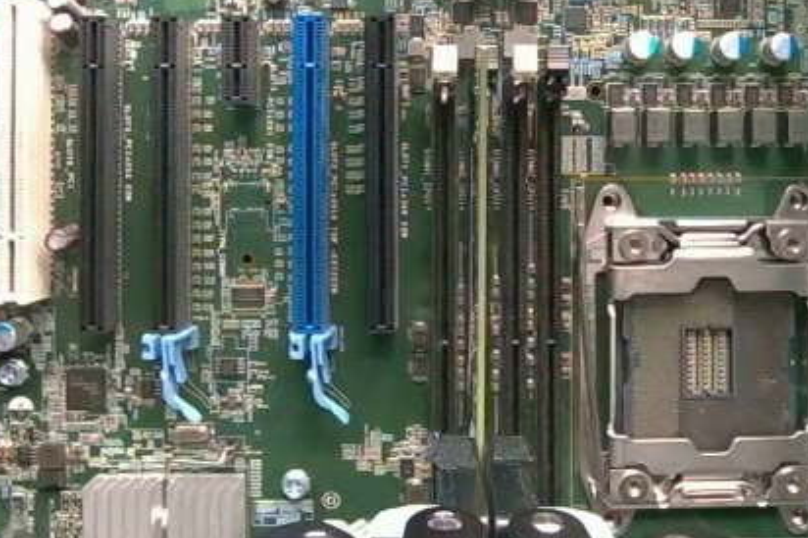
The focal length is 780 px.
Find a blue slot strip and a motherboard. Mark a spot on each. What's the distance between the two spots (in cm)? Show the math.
Blue slot strip: at (310, 344), depth ~ 21.6 cm
Motherboard: at (318, 181), depth ~ 22.3 cm
Gap in the image plane ~ 4.5 cm
Depth gap = 22.3 - 21.6 = 0.7 cm
Total distance = sqrt(gap in the image plane**2 + depth gap**2) = sqrt(4.5**2 + 0.7**2) = 4.6 cm
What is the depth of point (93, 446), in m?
0.227
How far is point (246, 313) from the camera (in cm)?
22.9
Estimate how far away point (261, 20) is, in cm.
23.0
